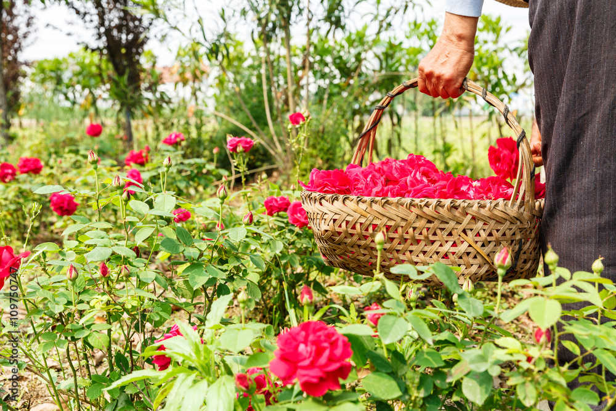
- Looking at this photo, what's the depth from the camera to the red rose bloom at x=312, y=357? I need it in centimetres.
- 63.0 centimetres
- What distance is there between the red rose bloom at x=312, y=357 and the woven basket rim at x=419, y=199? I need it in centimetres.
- 36.6 centimetres
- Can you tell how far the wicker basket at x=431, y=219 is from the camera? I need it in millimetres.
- 893 millimetres
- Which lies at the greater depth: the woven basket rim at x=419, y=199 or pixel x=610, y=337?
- The woven basket rim at x=419, y=199
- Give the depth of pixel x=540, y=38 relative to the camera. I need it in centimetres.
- 96.9 centimetres
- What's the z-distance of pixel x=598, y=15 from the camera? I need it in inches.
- 34.7 inches
